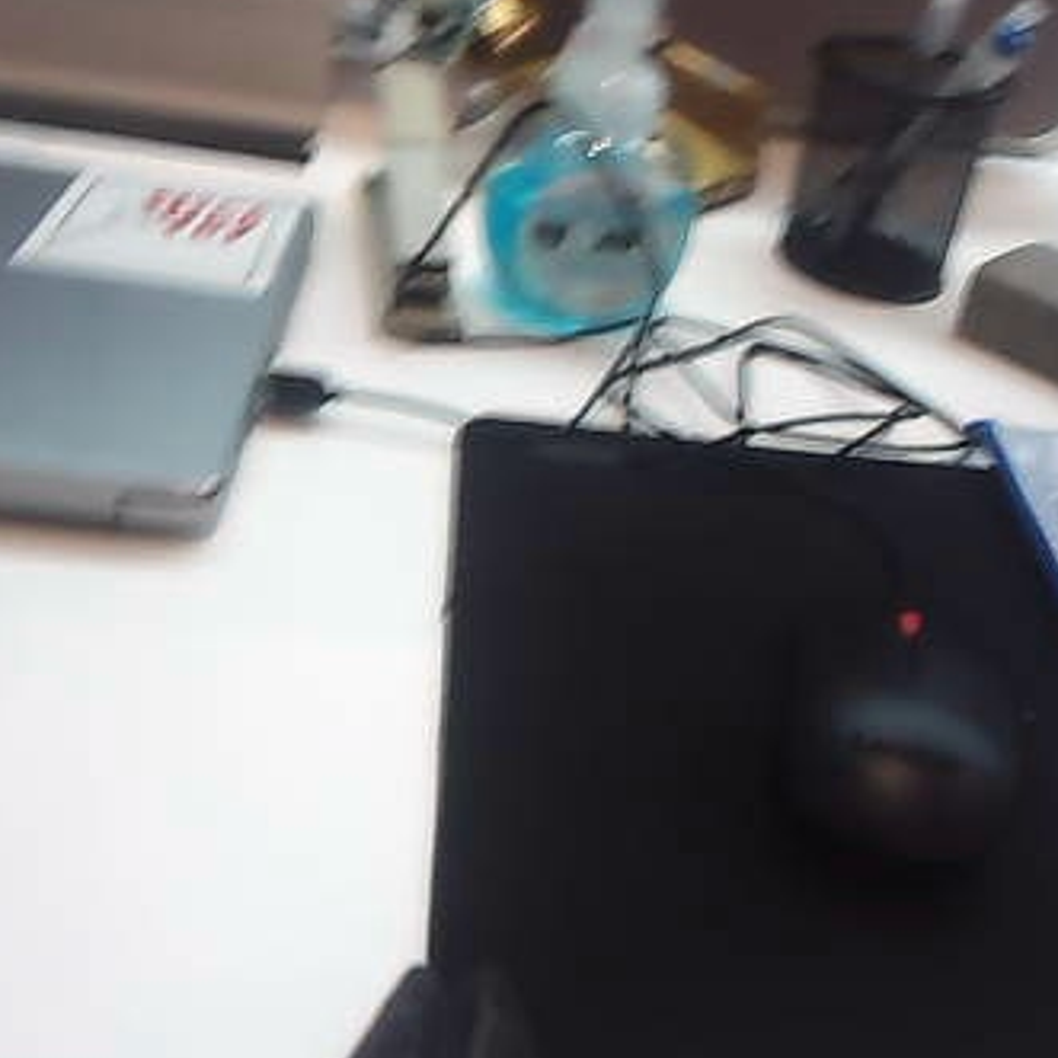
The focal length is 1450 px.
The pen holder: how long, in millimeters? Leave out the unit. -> 114
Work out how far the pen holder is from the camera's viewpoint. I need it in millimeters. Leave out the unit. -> 661
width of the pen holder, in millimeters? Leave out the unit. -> 77
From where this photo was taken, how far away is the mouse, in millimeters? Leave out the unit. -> 371
